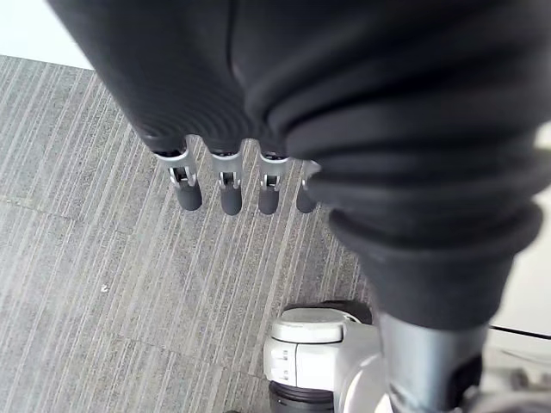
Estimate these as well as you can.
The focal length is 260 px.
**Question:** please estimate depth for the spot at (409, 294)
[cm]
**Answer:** 8.4

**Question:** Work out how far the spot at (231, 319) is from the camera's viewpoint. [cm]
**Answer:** 58.4

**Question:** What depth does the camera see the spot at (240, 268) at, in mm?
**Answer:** 598

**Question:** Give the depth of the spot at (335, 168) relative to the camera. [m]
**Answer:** 0.073

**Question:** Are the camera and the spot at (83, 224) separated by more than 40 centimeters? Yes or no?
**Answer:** Yes

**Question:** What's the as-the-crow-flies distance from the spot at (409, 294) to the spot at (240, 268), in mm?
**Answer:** 542

